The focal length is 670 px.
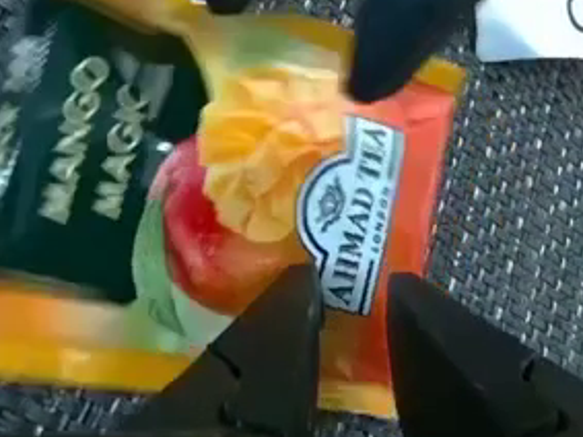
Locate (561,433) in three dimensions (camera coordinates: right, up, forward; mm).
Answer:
(24, -19, 60)

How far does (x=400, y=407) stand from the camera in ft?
0.318

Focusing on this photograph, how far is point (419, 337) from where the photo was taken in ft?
0.284

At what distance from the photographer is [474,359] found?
7.6cm

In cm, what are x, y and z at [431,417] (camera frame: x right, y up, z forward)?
(1.7, -2.5, 8.4)

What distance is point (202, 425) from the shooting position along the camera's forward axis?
0.061 meters

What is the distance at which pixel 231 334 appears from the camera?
8.1 centimetres

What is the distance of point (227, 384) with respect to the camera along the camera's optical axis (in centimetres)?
6.9

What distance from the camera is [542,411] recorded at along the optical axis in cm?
6.4

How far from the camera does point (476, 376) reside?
0.237ft

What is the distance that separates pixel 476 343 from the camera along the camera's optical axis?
8.0 centimetres

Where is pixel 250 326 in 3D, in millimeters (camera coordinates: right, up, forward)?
(-5, -13, 83)
